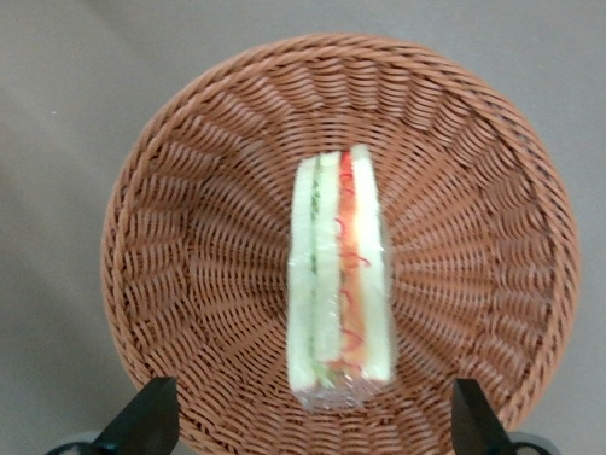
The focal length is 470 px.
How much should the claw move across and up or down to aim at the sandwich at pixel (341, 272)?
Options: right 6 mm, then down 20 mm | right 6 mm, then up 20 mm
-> right 6 mm, then up 20 mm
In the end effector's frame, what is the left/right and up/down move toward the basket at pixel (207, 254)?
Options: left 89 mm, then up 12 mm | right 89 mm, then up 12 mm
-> left 89 mm, then up 12 mm
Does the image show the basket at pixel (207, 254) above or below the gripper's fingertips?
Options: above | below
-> above
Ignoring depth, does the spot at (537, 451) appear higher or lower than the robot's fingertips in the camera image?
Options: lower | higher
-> lower
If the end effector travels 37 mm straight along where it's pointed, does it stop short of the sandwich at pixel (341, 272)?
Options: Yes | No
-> Yes
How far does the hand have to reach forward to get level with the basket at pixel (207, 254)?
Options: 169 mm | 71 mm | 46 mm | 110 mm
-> 169 mm
